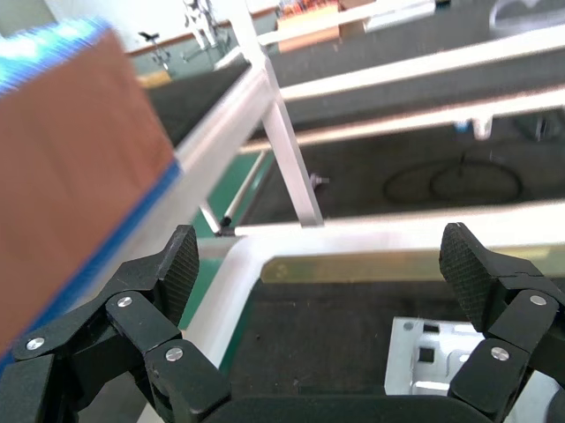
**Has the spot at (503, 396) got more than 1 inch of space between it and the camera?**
yep

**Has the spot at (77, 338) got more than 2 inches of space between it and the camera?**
yep

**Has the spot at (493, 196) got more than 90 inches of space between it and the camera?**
nope

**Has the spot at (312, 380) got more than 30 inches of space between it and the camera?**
nope

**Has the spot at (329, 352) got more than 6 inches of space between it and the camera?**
yep

